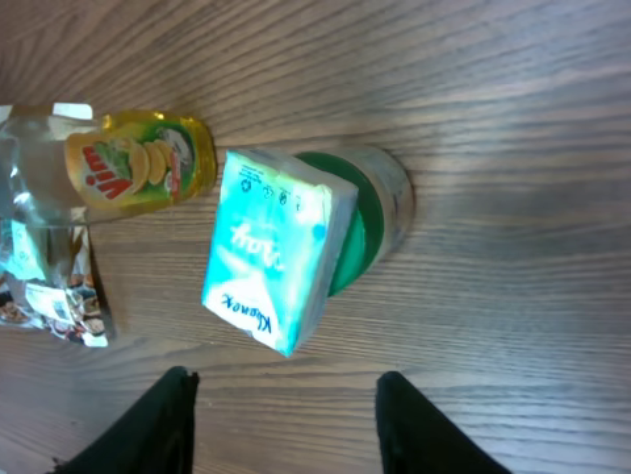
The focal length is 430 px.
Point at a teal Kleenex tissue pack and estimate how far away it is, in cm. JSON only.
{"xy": [288, 203], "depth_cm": 15.8}
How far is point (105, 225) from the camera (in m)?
0.387
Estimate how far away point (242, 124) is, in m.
0.290
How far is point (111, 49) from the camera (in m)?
0.332
